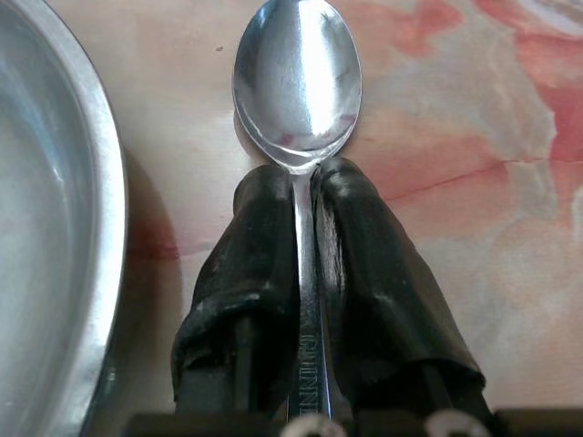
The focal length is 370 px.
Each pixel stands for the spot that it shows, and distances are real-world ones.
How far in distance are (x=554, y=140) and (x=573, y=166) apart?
1.0 centimetres

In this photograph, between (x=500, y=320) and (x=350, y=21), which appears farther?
(x=350, y=21)

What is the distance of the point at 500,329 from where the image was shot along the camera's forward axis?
0.313 ft

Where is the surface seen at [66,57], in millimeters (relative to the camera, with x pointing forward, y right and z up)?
(75, -46, 32)

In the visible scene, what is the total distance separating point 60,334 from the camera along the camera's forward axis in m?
0.079

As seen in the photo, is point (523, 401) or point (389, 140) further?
point (389, 140)

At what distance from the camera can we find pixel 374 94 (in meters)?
0.120

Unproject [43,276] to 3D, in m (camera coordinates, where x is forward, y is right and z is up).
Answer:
(0.085, -0.058, -0.015)

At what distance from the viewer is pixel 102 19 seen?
12.2 cm

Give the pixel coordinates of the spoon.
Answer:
(299,86)

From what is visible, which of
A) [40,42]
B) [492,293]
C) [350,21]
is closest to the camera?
[40,42]

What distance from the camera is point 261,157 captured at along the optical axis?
4.39 inches

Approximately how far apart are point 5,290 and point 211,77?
0.079m

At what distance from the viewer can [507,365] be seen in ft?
0.302

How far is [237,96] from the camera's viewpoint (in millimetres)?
114

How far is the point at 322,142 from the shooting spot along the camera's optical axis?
113 mm

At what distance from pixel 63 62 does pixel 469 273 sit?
0.359 feet

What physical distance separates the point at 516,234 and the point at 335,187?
59 mm
